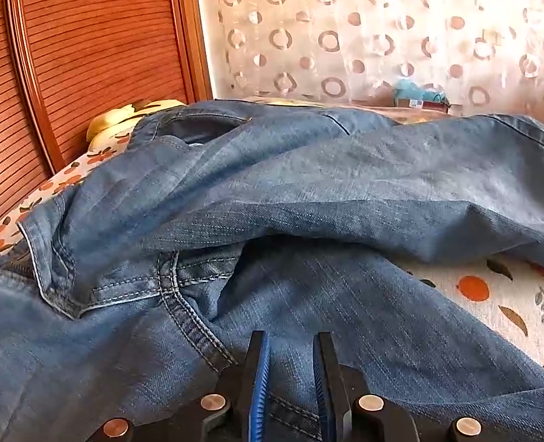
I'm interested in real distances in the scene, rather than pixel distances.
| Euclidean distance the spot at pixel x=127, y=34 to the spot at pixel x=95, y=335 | 108.7 centimetres. |
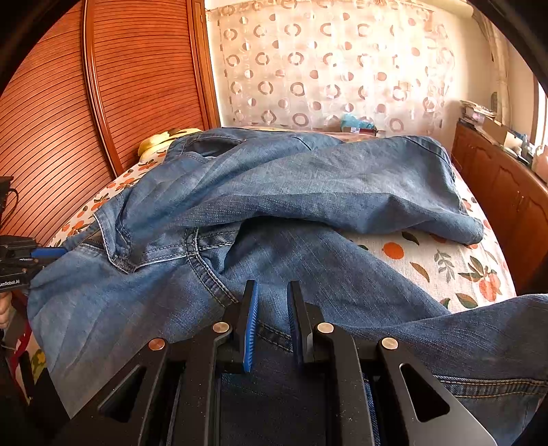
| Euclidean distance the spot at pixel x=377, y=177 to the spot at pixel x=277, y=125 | 198.4 centimetres. |
